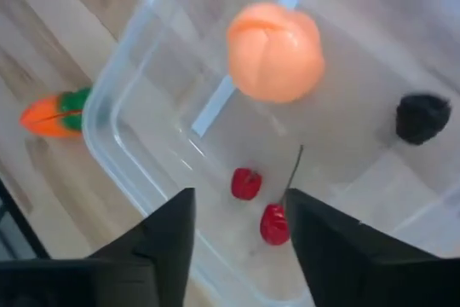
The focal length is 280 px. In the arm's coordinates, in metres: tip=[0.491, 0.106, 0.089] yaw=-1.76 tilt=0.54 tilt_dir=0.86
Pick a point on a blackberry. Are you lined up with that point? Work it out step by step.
Blackberry: at (422, 117)
Going straight down, the gripper lands at: (299, 168)
Offset right in the picture ≈ 0.064 m
Offset up in the picture ≈ 0.033 m
Picture right, in the arm's axes = (cos(yaw), sin(yaw)) = (cos(-1.76), sin(-1.76)) = (-0.188, -0.982)
Picture up, in the arm's axes = (-sin(yaw), cos(yaw)) = (0.982, -0.188)
Move = offset right × picture right + offset up × picture up = 0.064 × (-0.188, -0.982) + 0.033 × (0.982, -0.188) = (0.020, -0.069) m
Goal = tip + move = (0.491, 0.106) + (0.020, -0.069) = (0.511, 0.037) m
Length of the move = √(0.020² + (-0.069)²) = 0.072 m
Lined up (within 0.02 m)? 0.072 ≥ 0.02, so no
